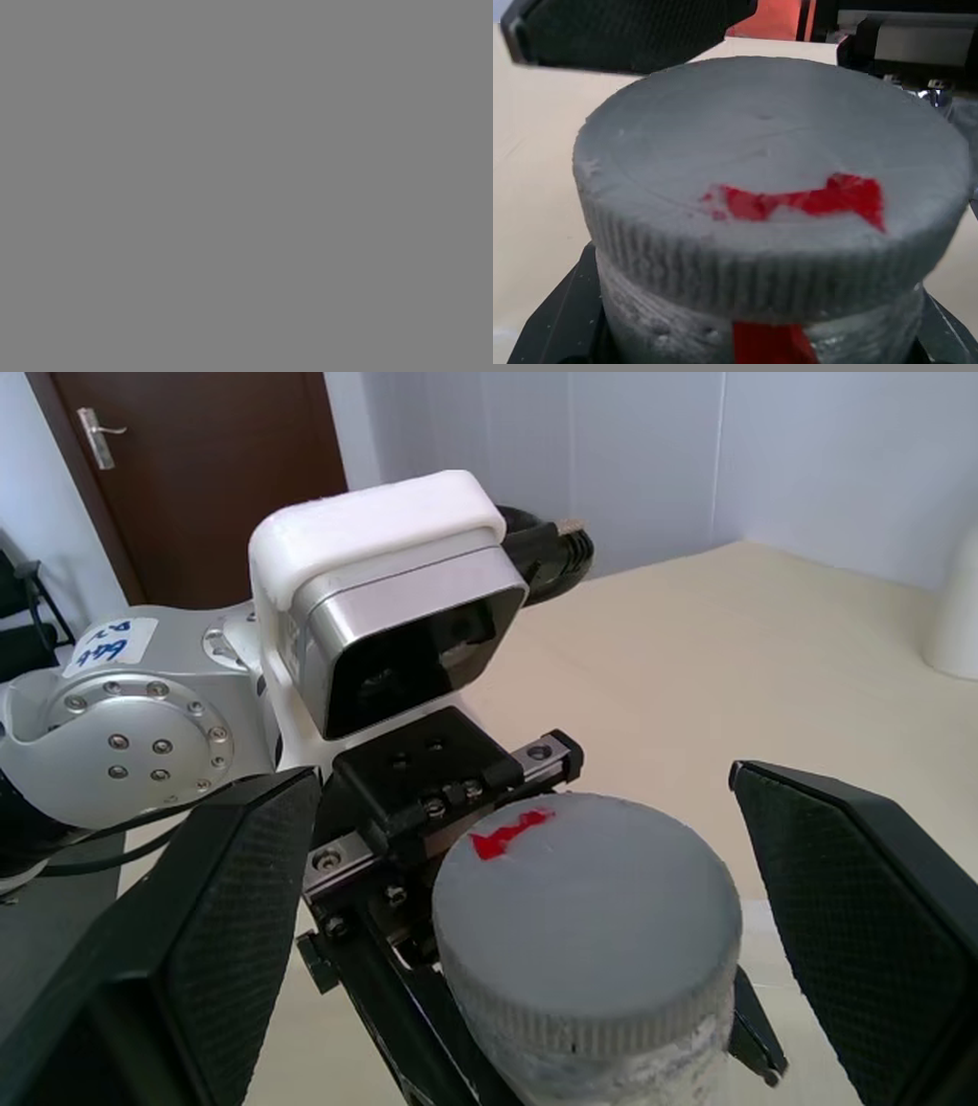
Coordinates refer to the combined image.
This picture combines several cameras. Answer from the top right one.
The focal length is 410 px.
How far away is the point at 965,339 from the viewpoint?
66 mm

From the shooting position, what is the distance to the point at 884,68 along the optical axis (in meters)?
0.11

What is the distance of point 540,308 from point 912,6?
4.03 inches

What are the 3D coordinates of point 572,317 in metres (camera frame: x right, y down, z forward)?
(-0.025, 0.021, 0.061)

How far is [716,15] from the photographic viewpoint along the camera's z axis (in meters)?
0.08

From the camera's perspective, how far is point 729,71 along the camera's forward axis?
0.243ft

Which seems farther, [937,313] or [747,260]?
[937,313]

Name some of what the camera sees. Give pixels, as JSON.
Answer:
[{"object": "grey ribbed lid", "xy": [769, 180]}]

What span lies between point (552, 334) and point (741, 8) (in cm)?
7.4

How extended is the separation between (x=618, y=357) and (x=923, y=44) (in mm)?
98

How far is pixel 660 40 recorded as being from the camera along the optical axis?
7.1cm

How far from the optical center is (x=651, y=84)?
70 mm

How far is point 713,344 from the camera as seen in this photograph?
0.172ft

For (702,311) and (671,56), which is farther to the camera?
(671,56)

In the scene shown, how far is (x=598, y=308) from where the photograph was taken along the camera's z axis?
6.3 cm

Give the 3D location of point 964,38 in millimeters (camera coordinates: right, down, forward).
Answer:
(52, -33, 100)
